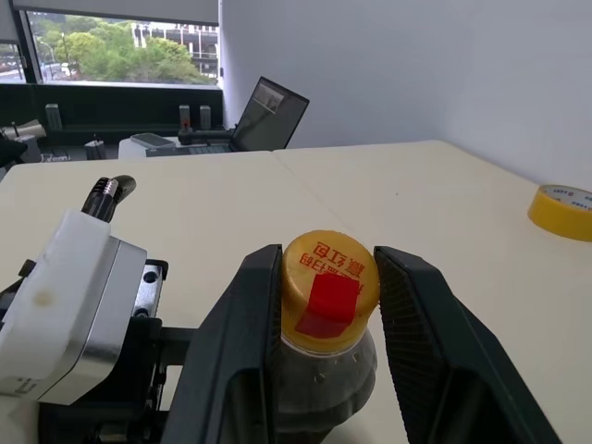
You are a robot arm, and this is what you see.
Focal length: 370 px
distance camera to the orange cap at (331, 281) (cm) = 8.7
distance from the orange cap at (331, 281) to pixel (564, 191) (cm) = 58.6
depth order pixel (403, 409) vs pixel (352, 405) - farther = pixel (352, 405)
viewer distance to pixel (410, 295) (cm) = 7.4
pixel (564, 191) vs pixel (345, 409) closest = pixel (345, 409)
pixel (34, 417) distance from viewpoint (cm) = 10.9
